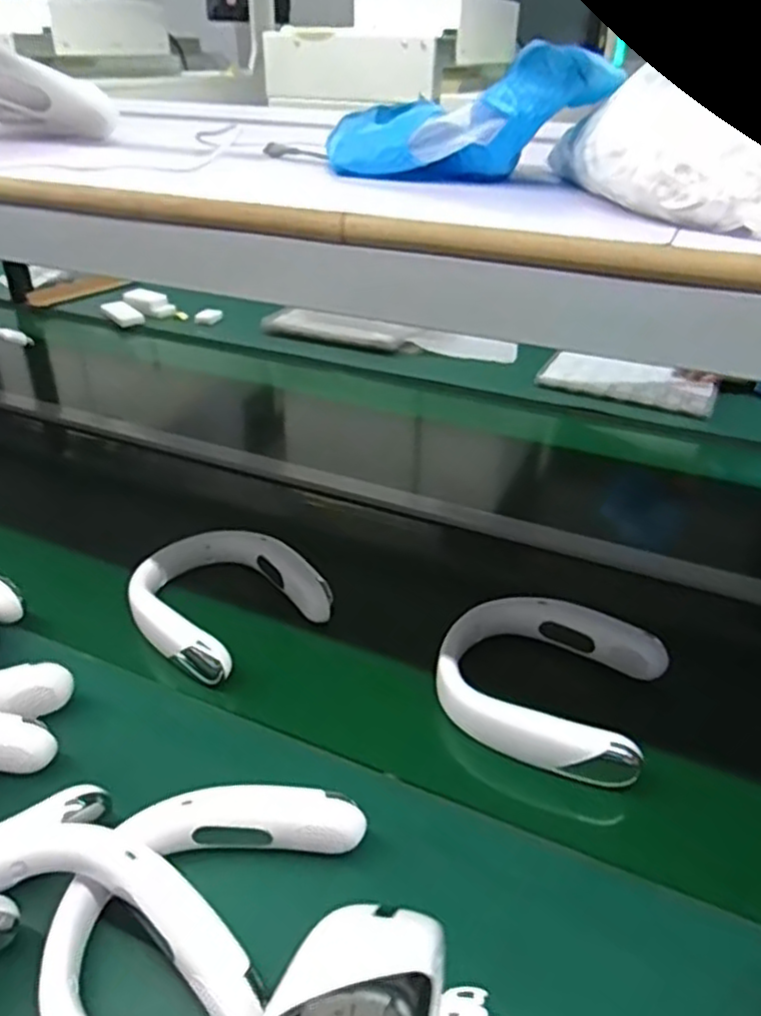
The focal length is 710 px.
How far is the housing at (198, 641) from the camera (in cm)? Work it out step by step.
Edge pixels: (147, 642), (299, 554)
Real size ≈ 20.5 cm
Size in the image = √((299 − 147)² + (642 − 554)²) = 176 px
Distance from the camera = focal length × real size / size in the image = 710 × 20.5 / 176 = 82.7 cm
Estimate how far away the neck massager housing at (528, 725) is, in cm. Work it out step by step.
Edge pixels: (436, 689), (641, 751)
Real size ≈ 21.8 cm
Size in the image = √((641 − 436)² + (751 − 689)²) = 214 px
Distance from the camera = focal length × real size / size in the image = 710 × 21.8 / 214 = 72.3 cm
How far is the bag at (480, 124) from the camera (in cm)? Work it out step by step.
Edge pixels: (342, 175), (616, 66)
Real size ≈ 21.5 cm
Size in the image = √((616 − 342)² + (175 − 66)²) = 295 px
Distance from the camera = focal length × real size / size in the image = 710 × 21.5 / 295 = 51.7 cm
